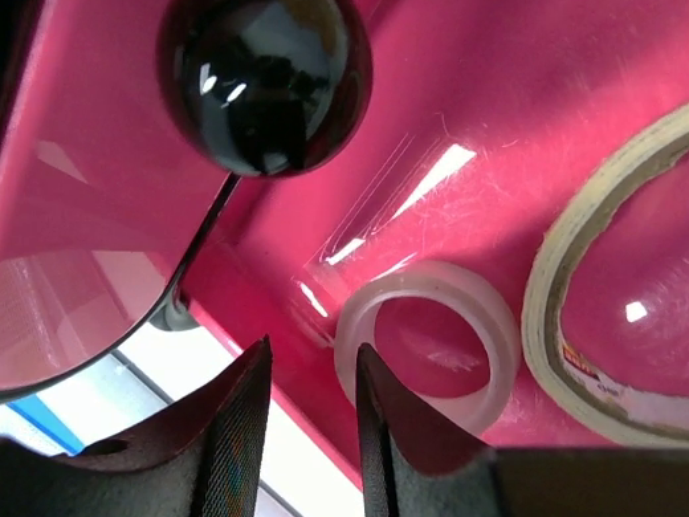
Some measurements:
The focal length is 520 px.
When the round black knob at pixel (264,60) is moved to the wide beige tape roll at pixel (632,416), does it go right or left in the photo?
right
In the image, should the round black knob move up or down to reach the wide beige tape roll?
down
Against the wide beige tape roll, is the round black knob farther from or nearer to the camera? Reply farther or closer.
closer
